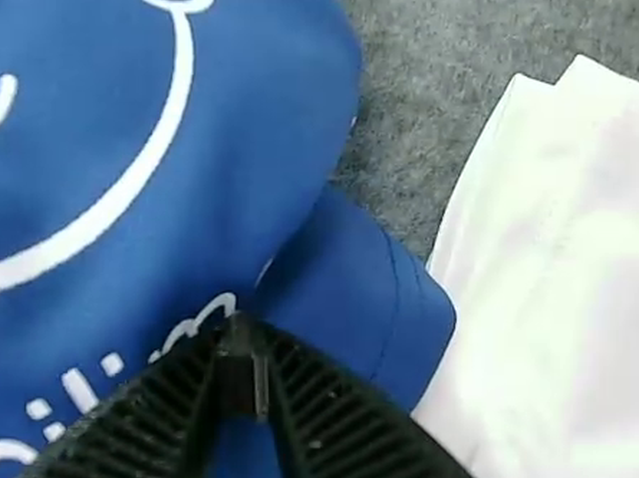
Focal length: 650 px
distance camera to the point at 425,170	18.5 centimetres
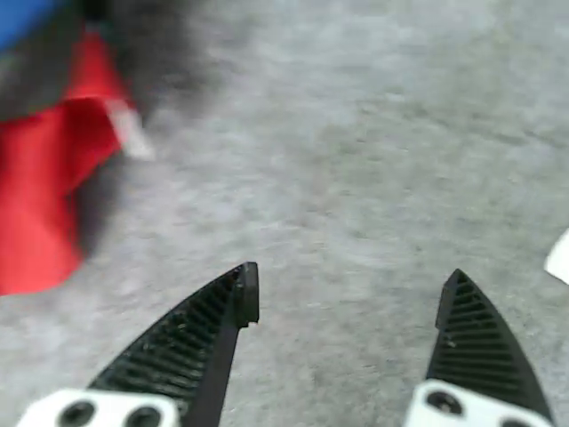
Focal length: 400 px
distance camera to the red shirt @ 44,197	12.3 centimetres
